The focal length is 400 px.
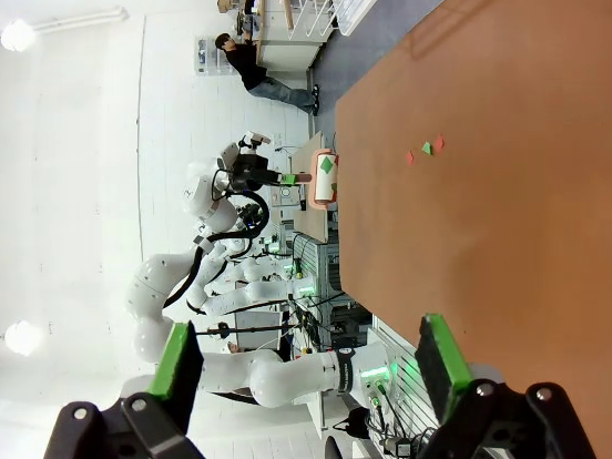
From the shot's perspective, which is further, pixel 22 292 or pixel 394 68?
pixel 22 292

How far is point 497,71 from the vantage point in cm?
46.7

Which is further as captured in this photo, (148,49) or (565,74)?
(148,49)

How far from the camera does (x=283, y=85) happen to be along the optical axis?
11.094 ft

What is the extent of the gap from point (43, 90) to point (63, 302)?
6.346ft

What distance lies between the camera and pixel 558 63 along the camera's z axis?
34.8 centimetres

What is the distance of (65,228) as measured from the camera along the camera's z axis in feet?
10.075

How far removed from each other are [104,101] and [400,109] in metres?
3.189

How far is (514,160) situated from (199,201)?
2.694 ft

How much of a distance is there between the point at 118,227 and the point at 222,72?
1659mm

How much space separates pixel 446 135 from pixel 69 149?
341.2 centimetres

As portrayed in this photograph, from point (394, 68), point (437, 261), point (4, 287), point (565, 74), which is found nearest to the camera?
point (565, 74)

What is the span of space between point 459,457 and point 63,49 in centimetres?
412.4

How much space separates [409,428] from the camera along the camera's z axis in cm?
90.2

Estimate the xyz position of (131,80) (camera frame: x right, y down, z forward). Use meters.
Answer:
(-1.572, -1.331, 3.200)

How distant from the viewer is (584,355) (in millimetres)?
326

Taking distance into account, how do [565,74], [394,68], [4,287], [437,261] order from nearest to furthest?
[565,74]
[437,261]
[394,68]
[4,287]

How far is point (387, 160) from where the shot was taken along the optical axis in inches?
36.60

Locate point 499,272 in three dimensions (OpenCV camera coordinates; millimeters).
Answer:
(258, 57, 492)

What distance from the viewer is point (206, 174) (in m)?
1.052

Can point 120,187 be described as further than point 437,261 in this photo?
Yes

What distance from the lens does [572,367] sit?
0.343 m

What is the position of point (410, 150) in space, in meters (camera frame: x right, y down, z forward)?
(0.211, -0.160, 0.783)
